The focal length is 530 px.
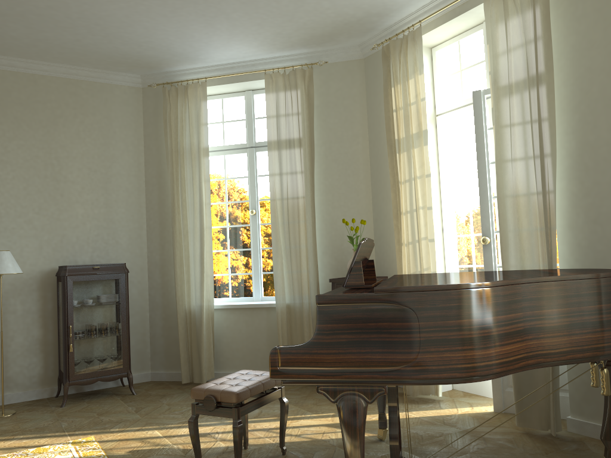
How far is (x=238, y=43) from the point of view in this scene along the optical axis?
5.51 metres

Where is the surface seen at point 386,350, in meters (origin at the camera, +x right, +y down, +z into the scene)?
(0.37, 0.56, 2.44)

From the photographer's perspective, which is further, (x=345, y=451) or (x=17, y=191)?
(x=17, y=191)

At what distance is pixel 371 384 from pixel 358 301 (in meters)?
0.40

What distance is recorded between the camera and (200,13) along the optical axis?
4800 millimetres

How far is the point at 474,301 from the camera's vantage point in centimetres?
244

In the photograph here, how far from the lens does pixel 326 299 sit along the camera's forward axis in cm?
252

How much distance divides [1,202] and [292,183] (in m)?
3.04

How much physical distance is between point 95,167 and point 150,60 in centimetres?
136

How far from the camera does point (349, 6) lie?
481cm

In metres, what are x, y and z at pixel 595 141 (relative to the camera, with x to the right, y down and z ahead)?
(2.00, -0.61, 3.64)

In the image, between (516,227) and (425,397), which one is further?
(425,397)

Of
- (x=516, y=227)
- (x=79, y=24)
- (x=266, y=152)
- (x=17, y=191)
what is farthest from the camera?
(x=266, y=152)

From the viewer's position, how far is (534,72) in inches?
152

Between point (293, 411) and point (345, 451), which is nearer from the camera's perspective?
point (345, 451)

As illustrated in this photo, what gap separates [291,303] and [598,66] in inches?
141

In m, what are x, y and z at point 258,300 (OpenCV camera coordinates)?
(-0.56, 0.85, 6.23)

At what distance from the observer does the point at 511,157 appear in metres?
4.00

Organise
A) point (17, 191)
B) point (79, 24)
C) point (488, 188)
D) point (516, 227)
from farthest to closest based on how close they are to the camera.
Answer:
point (17, 191)
point (79, 24)
point (488, 188)
point (516, 227)

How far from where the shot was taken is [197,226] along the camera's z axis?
5918 mm

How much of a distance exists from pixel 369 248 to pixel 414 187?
5.54 feet

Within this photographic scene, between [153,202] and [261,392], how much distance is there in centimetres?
354

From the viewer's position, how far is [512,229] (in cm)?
395
